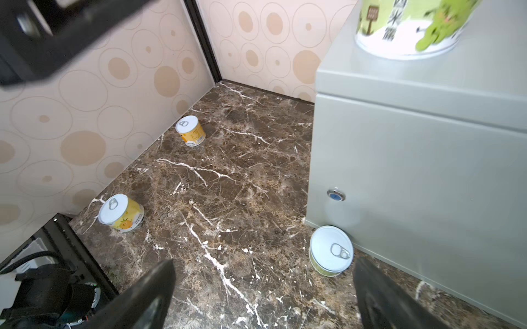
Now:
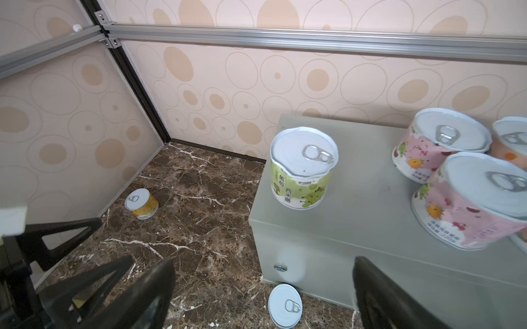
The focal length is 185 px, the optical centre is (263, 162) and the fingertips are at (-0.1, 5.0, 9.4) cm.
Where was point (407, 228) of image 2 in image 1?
out of view
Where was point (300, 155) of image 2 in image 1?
out of view
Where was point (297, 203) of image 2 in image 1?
[409, 36]
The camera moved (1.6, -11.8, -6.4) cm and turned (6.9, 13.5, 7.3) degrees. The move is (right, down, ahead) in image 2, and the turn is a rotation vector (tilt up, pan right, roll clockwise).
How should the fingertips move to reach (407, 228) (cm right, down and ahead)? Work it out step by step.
Same point in image 1: out of view, so can't triangulate
Depth by eye ~ 20.8 cm
Right of the camera ~ 16.3 cm
Down from the camera ~ 7.0 cm
Offset = (right, down, depth) - fingertips = (16.3, 7.0, 20.8) - (-0.1, 5.0, 9.4) = (16.4, 2.0, 11.4) cm
If I closed now, would that point be between the fingertips? no
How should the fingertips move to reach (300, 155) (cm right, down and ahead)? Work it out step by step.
Same point in image 1: out of view, so can't triangulate
Depth by eye ~ 20.3 cm
Right of the camera = (x - centre x) * depth / focal length = (300 - 263) * 20.3 / 185 = 4.1 cm
Down from the camera = (y - centre y) * depth / focal length = (155 - 162) * 20.3 / 185 = -0.8 cm
Offset = (right, down, depth) - fingertips = (4.1, -0.8, 20.3) - (-0.1, 5.0, 9.4) = (4.2, -5.8, 10.9) cm
If I closed now, would that point be between the fingertips? no
